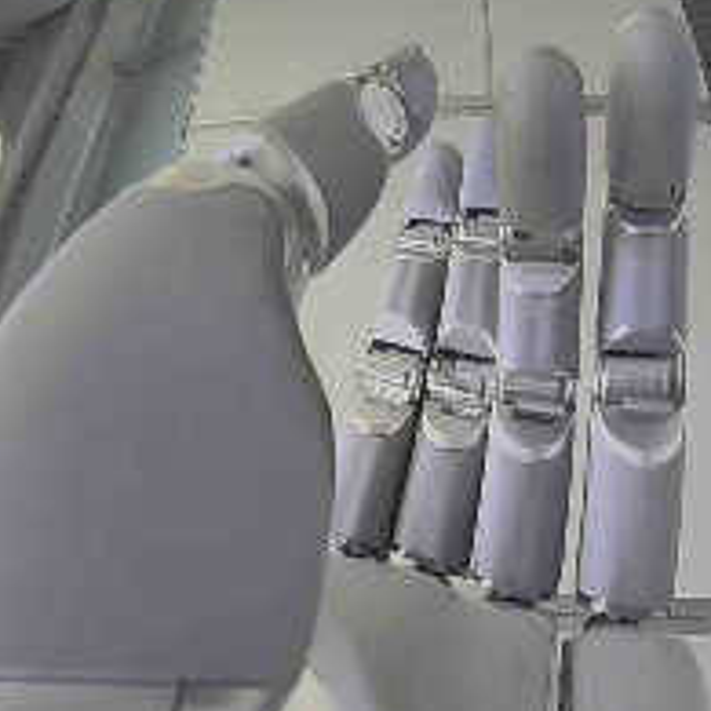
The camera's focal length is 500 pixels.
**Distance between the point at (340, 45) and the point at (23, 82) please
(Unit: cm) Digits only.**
146.7

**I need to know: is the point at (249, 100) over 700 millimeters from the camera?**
Yep.

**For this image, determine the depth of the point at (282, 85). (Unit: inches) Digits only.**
49.6

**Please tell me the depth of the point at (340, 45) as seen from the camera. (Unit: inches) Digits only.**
48.4

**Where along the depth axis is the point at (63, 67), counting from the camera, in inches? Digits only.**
67.8

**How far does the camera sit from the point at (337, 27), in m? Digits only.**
1.248

